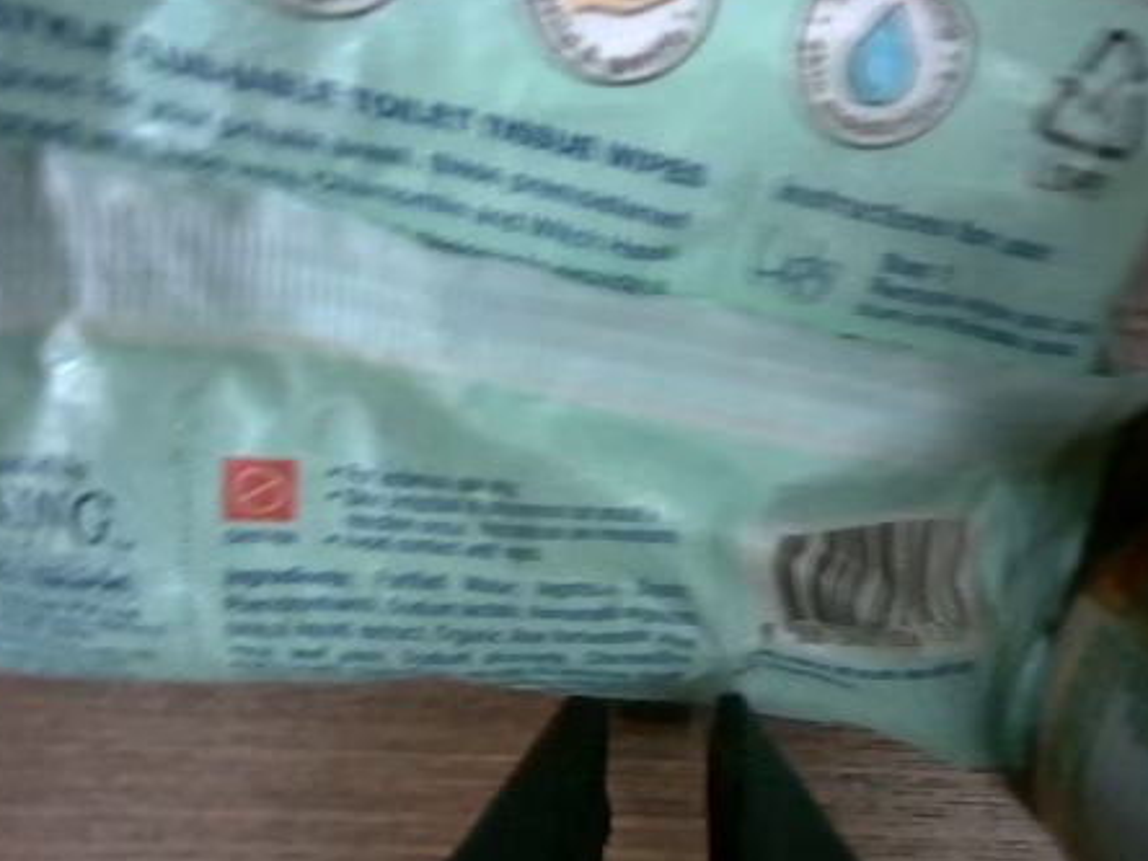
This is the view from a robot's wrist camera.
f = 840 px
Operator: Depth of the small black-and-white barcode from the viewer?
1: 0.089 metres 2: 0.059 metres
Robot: 1
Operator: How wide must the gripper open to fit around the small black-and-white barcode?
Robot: 0.011 metres
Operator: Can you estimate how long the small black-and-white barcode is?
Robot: 0.020 metres
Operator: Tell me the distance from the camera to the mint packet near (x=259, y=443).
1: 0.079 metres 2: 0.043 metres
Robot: 1
